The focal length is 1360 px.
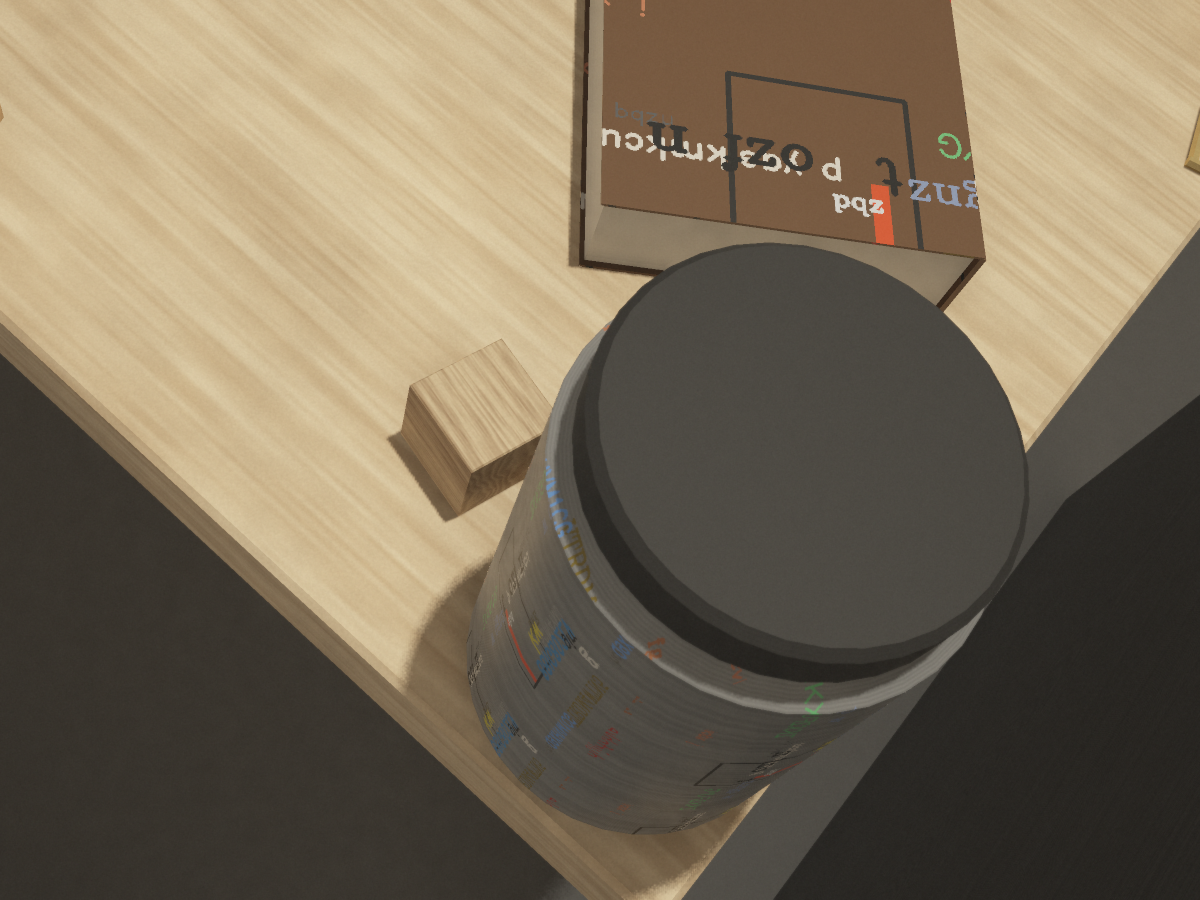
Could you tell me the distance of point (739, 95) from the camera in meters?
0.413

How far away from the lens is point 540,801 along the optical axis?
1.113ft

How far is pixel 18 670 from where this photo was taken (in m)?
1.182

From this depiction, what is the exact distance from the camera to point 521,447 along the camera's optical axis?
351 mm

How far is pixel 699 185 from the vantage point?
0.394 metres

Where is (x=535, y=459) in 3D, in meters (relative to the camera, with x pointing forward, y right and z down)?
(0.263, -0.012, 0.002)

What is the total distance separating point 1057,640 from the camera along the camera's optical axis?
1.036 m

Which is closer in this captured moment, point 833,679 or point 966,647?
point 833,679

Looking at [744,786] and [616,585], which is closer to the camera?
[616,585]

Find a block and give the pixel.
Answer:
[476,425]

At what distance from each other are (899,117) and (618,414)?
234mm

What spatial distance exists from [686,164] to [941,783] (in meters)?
0.738

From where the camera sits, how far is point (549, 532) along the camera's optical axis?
0.246 m

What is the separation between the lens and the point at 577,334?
0.402m

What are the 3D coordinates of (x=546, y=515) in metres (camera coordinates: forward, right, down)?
(0.246, -0.010, 0.012)

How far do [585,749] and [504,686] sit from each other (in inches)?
1.10

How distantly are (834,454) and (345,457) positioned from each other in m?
0.172

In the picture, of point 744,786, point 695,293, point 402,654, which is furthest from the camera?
point 402,654
